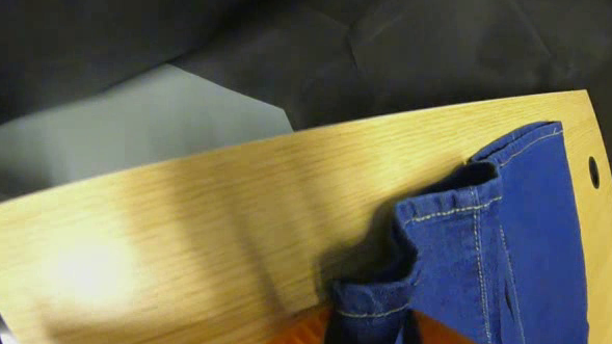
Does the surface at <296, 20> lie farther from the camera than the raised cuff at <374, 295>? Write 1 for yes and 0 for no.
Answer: 1
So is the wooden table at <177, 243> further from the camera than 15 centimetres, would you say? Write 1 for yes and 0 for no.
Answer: 0
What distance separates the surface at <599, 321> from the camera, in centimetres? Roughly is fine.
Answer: 34
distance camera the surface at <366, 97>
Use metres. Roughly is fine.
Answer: 0.89
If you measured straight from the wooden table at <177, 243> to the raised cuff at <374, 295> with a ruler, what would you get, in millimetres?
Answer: 82
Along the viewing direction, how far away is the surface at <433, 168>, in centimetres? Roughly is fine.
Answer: 20
